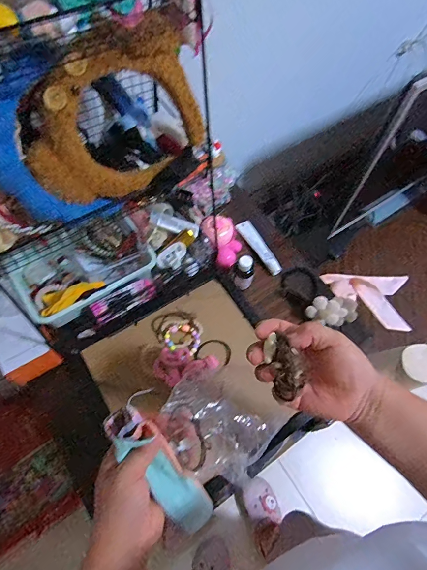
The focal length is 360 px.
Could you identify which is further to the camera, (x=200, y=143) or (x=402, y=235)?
(x=402, y=235)

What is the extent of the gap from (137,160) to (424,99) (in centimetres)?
86.5

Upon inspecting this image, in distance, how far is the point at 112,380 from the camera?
50.8 cm

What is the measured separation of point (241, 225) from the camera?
66.5cm

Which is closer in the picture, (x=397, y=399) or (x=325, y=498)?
(x=397, y=399)

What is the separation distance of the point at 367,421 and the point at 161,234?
39.0cm

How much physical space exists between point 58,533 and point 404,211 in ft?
3.848

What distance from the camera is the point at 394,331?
874 millimetres

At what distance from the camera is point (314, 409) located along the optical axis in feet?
1.139

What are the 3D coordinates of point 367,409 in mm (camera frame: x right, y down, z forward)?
(144, 116, 338)

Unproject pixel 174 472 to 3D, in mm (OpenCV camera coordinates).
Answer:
(-39, 185, 358)

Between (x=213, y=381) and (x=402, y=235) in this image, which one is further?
(x=402, y=235)

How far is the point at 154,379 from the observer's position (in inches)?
19.87

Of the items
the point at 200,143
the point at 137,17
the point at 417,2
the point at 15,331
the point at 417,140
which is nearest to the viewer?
the point at 137,17

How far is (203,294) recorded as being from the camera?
23.18 inches

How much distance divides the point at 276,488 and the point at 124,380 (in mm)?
775

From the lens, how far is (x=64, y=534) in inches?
30.68

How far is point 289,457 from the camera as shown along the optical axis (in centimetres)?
111.0

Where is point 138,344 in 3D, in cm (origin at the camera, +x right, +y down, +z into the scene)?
(-11.1, 8.8, 53.7)

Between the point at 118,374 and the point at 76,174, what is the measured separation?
278 mm

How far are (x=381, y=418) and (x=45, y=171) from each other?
0.399m

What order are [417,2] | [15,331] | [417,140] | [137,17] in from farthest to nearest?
[417,140] → [417,2] → [15,331] → [137,17]

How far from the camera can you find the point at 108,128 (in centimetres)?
42.8
